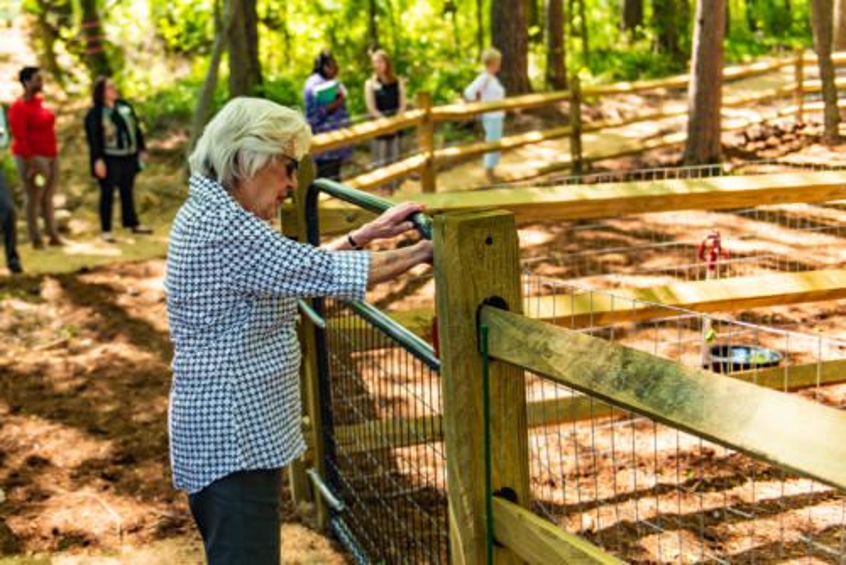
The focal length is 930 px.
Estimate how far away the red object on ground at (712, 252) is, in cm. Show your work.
Edge pixels: (712, 230), (712, 271)
Real size ≈ 21.9 cm
Size in pixels = 271 - 230 = 41 px
Depth = focal length × real size / size in pixels = 930 × 21.9 / 41 = 496.8 cm
